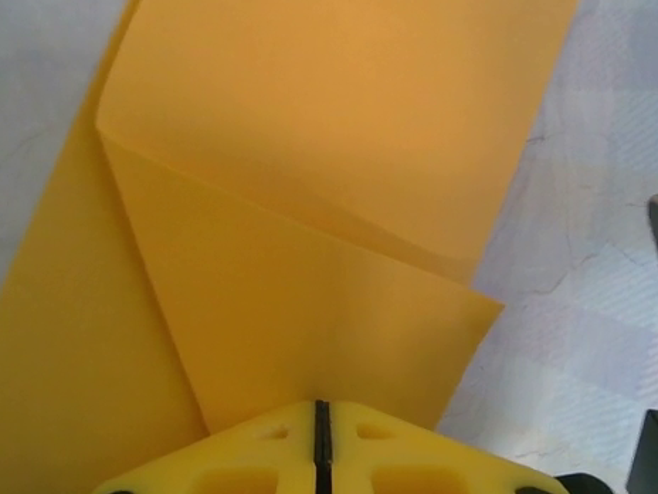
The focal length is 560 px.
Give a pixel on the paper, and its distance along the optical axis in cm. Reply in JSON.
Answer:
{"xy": [355, 91], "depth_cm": 9.0}

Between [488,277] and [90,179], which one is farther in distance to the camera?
[488,277]

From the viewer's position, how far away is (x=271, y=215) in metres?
0.080

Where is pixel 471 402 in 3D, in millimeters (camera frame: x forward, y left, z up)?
(152, -38, -41)

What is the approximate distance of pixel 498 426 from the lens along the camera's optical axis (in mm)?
169

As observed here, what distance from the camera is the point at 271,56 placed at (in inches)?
3.01

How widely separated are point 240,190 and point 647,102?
186 mm

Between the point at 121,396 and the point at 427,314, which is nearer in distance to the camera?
the point at 121,396

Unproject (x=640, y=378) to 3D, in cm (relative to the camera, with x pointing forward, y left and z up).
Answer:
(30.0, -16.5, -6.9)

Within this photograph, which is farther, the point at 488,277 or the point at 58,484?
the point at 488,277

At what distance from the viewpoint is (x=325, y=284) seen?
0.091 metres

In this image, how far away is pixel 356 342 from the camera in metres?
0.099

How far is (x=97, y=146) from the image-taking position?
0.062 metres

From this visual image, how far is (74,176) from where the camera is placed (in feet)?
0.199

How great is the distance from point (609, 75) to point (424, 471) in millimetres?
149

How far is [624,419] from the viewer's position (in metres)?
0.293

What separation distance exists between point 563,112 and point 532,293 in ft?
0.171
